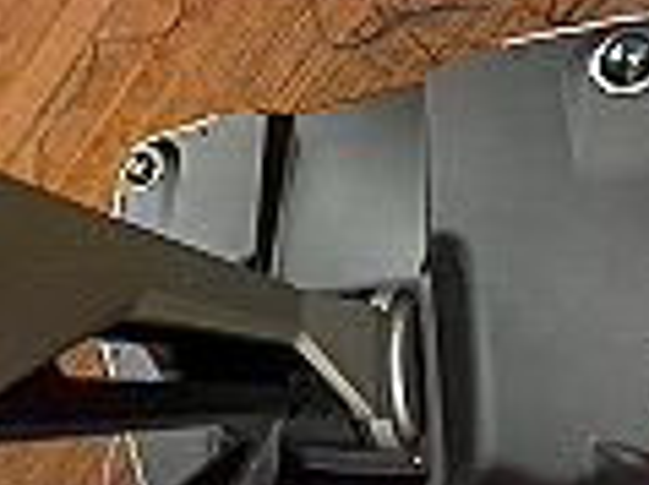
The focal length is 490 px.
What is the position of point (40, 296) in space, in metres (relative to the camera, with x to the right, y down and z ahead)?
(-0.086, 0.017, 0.156)

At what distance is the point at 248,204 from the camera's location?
0.55 m

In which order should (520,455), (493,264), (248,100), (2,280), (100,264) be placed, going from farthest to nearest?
(248,100)
(493,264)
(520,455)
(100,264)
(2,280)

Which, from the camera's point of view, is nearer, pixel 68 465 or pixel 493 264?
pixel 493 264

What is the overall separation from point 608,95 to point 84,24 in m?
1.16

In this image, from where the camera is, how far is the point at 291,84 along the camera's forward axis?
0.88 m

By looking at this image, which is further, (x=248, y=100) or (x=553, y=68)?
(x=248, y=100)

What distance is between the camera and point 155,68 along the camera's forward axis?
3.429 feet

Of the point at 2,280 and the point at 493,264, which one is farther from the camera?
the point at 493,264

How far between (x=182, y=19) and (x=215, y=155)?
592 mm

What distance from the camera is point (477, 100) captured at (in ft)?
1.49

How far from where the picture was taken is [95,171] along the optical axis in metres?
1.09

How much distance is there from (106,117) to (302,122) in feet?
2.22

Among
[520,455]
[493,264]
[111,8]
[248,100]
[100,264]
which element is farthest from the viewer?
[111,8]

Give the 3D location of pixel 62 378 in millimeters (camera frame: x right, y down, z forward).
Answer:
(-91, 48, 180)

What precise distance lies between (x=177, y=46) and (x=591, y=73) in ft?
2.81

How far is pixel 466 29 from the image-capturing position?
2.461ft

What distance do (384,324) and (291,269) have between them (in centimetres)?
19.6

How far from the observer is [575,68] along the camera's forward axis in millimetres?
418

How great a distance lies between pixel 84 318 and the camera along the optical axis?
169mm

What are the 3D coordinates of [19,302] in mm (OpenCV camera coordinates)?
(-89, 18, 151)

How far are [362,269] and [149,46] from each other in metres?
0.85

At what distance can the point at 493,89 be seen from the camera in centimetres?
44.9
